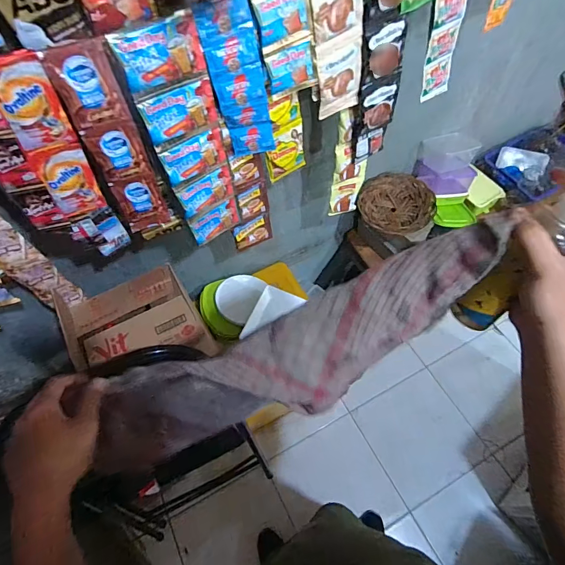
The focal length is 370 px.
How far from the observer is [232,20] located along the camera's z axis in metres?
0.515

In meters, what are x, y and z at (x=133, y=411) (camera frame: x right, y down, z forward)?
(-0.172, 0.148, 0.425)

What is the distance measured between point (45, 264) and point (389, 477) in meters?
1.352

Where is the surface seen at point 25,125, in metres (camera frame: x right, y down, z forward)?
(-0.341, -0.208, 0.491)

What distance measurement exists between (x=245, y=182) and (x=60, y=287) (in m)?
0.470

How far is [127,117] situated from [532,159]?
4.836ft

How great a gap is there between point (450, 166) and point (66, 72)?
116.1 centimetres

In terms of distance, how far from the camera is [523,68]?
1183mm

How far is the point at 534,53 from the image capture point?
115.1 cm

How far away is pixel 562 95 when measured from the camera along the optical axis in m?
1.397

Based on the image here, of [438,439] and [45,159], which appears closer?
[45,159]

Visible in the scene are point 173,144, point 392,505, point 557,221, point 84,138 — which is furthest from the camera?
point 392,505

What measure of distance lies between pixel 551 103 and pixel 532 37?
42.2 cm

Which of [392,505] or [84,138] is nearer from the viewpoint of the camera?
[84,138]

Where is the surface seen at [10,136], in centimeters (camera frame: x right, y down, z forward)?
(-35.3, -19.0, 48.1)

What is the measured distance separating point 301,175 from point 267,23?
21.78 inches

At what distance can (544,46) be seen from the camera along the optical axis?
1141mm

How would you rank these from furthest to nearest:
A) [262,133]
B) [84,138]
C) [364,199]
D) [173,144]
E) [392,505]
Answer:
1. [392,505]
2. [364,199]
3. [262,133]
4. [173,144]
5. [84,138]

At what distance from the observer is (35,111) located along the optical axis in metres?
0.483

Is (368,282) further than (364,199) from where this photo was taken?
No

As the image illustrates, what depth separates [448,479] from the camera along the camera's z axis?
4.538ft

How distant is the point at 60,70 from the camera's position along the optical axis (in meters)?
0.463

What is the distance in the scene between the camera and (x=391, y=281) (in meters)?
0.367
